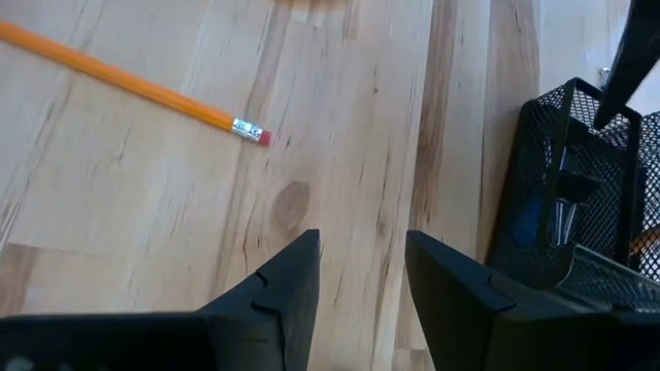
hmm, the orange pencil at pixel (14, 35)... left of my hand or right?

Left, as far as I can tell.

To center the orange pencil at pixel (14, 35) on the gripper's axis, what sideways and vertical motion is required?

Move the gripper 15.4 cm left and 6.7 cm up.

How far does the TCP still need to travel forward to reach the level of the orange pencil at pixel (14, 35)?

Around 6.6 cm forward.

